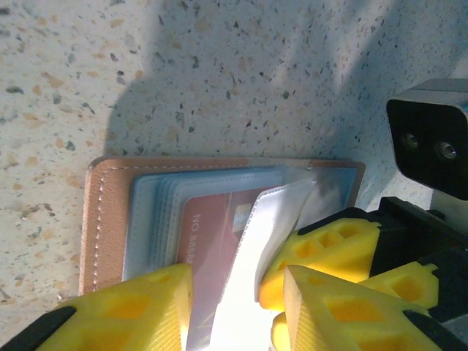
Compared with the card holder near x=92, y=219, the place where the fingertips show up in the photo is lower.
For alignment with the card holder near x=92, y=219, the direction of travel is left.
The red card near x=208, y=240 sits 1.8 cm from the gripper's fingertips.
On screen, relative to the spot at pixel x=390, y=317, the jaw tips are higher.
